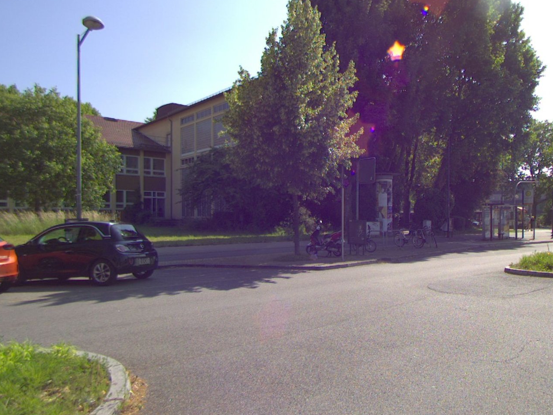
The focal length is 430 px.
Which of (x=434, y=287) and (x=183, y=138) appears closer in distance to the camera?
(x=434, y=287)

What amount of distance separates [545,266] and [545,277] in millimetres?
1232

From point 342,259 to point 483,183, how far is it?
1239 inches

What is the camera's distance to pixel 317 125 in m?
12.3

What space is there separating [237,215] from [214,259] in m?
18.8

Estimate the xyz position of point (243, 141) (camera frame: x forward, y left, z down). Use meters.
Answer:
(15.29, 1.12, -2.21)

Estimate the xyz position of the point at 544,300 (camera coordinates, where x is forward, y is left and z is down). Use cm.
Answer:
(667, -450, 151)

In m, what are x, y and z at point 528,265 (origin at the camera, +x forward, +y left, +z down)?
(10.22, -6.47, 1.42)

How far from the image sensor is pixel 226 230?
28.5m

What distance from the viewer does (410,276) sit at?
9703 mm

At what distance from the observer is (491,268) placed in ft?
35.7

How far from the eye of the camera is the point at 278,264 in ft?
43.1

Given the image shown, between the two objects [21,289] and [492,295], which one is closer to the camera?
[492,295]

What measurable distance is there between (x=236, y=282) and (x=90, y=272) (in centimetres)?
326

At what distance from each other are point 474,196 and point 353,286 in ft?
115

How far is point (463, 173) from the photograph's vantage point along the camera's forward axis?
3656 cm

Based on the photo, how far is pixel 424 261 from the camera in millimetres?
13426

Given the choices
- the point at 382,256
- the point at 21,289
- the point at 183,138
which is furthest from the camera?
the point at 183,138

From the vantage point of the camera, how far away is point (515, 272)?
974cm

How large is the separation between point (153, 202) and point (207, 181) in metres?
25.2

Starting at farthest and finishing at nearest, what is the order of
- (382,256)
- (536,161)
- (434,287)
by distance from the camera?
(536,161) → (382,256) → (434,287)

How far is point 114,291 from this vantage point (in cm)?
890
